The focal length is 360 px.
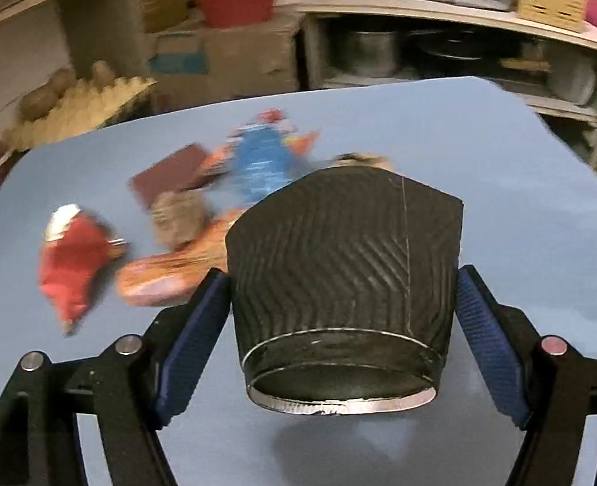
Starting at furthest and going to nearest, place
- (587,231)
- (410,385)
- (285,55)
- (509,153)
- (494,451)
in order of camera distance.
(285,55), (509,153), (587,231), (494,451), (410,385)

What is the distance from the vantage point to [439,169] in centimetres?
32.1

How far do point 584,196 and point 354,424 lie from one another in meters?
0.293

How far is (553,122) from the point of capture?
0.832 metres

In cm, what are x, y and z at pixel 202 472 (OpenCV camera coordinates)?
(-5.6, 12.9, 16.9)

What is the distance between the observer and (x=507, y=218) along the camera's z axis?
268mm

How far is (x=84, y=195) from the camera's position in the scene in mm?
347

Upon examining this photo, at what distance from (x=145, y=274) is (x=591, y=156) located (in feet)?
3.179

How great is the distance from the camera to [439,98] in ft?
1.358

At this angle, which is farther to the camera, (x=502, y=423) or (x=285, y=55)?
(x=285, y=55)

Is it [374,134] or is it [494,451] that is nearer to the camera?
[494,451]

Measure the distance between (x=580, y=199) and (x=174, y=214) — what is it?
360mm

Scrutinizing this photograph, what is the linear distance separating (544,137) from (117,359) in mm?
443

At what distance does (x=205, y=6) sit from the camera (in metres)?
0.640

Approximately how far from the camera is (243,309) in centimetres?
10.7

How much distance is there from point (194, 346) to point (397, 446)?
0.456ft

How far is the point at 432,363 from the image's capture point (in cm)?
9.0

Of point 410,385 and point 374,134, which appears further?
point 374,134

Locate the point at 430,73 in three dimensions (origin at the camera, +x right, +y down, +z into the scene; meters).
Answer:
(0.310, -0.394, 0.750)

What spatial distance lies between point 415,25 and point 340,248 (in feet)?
2.836

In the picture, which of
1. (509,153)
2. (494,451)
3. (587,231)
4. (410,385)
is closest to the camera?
(410,385)

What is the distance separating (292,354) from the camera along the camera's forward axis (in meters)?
0.089

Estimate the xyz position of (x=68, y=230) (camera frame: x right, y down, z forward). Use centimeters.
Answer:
(-16.2, -0.2, 21.9)
